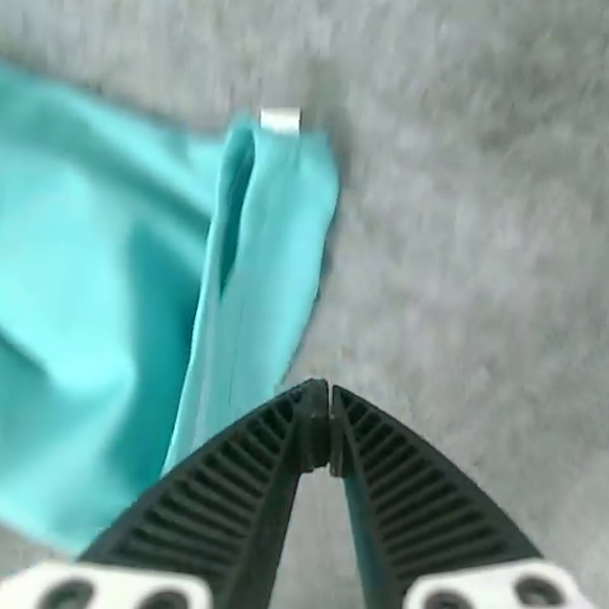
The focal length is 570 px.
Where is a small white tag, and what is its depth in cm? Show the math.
Pixel: (280, 121)
Endpoints: (260, 121), (300, 121)
Apparent size = 300 - 260 = 40 px
Real size ≈ 1.4 cm
Distance from the camera = focal length * real size / apparent size = 570 * 1.4 / 40 = 19.9 cm
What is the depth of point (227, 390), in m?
0.209
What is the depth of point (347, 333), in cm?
22.9
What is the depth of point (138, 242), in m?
0.193
